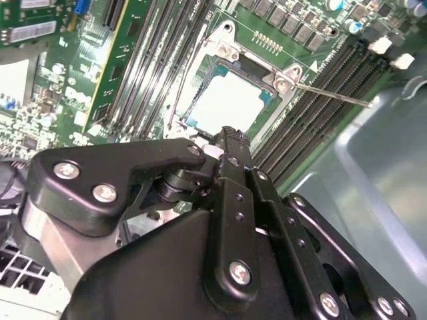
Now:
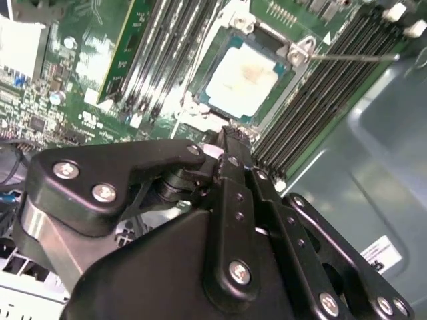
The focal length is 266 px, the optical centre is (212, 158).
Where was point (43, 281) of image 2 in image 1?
[36, 293]
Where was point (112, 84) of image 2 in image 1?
[98, 112]
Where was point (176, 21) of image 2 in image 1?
[161, 49]
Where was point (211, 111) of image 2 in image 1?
[198, 134]
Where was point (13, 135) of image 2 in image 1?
[7, 153]
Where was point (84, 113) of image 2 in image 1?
[75, 133]
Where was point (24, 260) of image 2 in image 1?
[18, 273]
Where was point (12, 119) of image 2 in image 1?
[6, 138]
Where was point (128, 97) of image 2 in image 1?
[116, 120]
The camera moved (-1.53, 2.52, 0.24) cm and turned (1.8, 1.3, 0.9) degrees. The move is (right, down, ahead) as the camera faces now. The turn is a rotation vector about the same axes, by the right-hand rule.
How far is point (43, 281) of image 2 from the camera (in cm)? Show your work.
Same point in image 1: (36, 293)
Lens distortion: small
Corrected for the turn = (36, 293) rotated by (-1.8, -1.3, -0.9) degrees = (26, 309)
Disparity in y = 309 - 281 = 28 px
Pixels from centre = 309 - 158 = 151 px
Depth = (focal length * move down - pixels from centre * move ahead) / disparity = (266 * 2.52 - 151 * 0.24) / 28 = (670.32 - 36.24) / 28 = 634.08 / 28 = 22.6 cm
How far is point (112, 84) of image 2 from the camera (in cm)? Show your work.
Same point in image 1: (98, 112)
Lens distortion: small
Corrected for the turn = (98, 112) rotated by (-1.8, -1.3, -0.9) degrees = (91, 122)
Disparity in y = 122 - 84 = 38 px
Pixels from centre = 122 - 158 = -36 px
Depth = (focal length * move down - pixels from centre * move ahead) / disparity = (266 * 2.52 - (-36) * 0.24) / 38 = (670.32 - (-8.64)) / 38 = 678.96 / 38 = 17.9 cm
